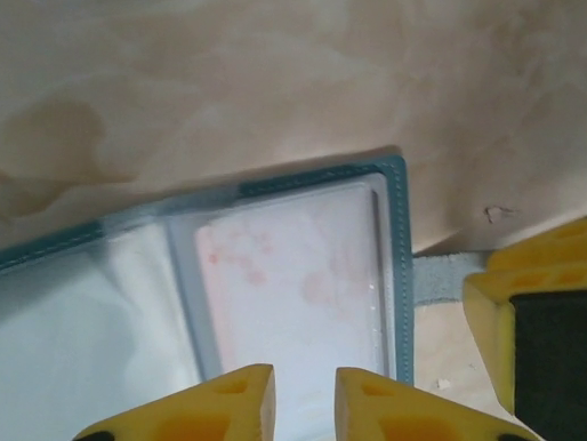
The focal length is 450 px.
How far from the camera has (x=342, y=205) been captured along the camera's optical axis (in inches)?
5.55

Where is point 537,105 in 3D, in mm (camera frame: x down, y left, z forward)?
(-44, -93, 169)

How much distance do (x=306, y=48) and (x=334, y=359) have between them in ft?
0.34

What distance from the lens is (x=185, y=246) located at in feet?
0.43

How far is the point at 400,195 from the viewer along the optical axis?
156 millimetres

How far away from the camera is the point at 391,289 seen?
0.524 feet

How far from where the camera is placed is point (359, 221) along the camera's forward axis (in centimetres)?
14.4

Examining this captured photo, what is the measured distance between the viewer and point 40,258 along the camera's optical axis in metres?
0.13

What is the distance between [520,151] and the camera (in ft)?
0.57

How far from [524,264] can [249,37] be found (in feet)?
0.38

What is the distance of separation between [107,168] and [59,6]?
42mm

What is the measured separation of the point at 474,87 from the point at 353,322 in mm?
93

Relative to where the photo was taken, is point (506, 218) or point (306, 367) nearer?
point (306, 367)

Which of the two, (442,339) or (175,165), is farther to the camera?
(442,339)

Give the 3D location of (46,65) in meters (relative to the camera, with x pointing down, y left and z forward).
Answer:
(-0.040, 0.064, 0.116)

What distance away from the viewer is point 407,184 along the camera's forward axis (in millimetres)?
159

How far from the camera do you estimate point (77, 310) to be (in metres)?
0.13

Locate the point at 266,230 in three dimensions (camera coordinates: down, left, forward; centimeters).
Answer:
(0.3, 0.8, 13.6)

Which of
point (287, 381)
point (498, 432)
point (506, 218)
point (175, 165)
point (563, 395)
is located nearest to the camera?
point (498, 432)

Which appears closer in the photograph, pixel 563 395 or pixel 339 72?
pixel 563 395

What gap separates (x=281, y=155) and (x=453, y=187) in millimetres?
69

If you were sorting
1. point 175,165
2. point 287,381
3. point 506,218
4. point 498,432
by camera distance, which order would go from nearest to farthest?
1. point 498,432
2. point 175,165
3. point 287,381
4. point 506,218

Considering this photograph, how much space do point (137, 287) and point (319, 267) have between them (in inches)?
2.18
